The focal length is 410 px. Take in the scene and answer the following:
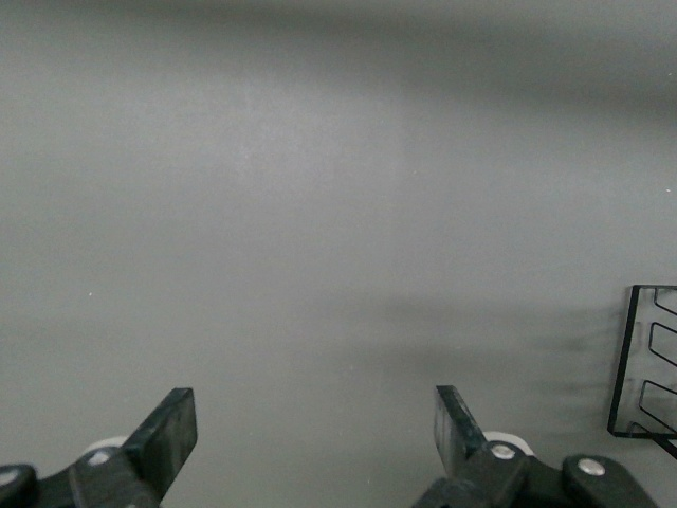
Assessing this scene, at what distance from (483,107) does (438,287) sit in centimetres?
25.0

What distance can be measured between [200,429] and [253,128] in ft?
1.472

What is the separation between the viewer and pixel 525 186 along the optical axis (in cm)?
55.6

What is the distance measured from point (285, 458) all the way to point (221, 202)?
0.395 meters

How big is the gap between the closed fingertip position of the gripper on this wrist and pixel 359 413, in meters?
0.477

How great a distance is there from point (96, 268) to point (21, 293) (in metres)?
0.121

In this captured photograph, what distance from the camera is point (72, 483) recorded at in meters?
0.097

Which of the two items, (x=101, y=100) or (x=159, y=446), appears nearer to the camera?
(x=159, y=446)

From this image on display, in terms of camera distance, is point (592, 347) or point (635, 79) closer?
point (635, 79)

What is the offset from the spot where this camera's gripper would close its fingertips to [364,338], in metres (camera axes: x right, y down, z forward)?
(0.043, 0.052, 0.427)

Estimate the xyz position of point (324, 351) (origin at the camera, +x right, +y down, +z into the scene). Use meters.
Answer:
(-0.026, 0.136, 0.596)

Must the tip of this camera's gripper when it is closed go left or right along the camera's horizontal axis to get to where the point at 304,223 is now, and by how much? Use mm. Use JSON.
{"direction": "left", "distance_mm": 42}

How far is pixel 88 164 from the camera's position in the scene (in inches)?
22.15

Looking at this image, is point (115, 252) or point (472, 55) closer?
point (472, 55)

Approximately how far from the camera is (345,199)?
22.18 inches

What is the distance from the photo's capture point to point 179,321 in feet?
1.948

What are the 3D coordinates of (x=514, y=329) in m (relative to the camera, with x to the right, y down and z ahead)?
(0.248, 0.102, 0.586)

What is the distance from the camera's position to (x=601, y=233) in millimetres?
563

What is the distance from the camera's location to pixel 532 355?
0.591 meters

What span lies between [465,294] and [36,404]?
2.172ft

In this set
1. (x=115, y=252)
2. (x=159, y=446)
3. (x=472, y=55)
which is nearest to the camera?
(x=159, y=446)

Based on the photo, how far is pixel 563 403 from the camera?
60.1 cm

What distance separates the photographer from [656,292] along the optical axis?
1.875 ft

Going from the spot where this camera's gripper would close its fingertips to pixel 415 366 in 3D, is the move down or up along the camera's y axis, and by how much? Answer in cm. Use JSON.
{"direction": "down", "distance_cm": 9.5}

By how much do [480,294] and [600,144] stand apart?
0.840ft

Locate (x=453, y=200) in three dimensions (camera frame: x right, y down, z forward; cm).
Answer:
(15.2, -7.9, 56.1)

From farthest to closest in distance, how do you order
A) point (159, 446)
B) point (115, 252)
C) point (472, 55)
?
point (115, 252) → point (472, 55) → point (159, 446)
